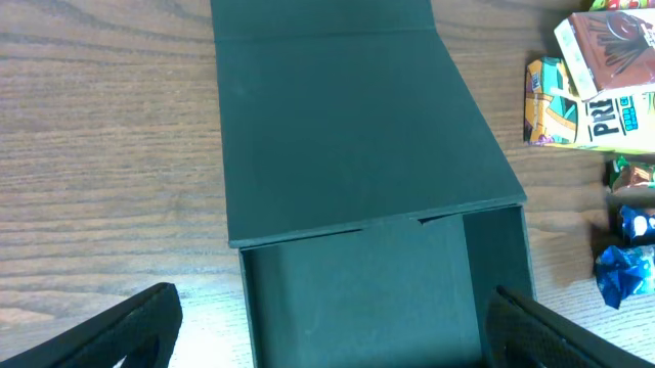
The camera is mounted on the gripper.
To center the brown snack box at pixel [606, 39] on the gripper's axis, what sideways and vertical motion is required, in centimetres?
23.6 centimetres to the right / 6.0 centimetres up.
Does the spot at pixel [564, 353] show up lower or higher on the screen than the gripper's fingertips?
Lower.
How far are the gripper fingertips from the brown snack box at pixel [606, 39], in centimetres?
About 34.1 centimetres.
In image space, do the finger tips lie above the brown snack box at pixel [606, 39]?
No.
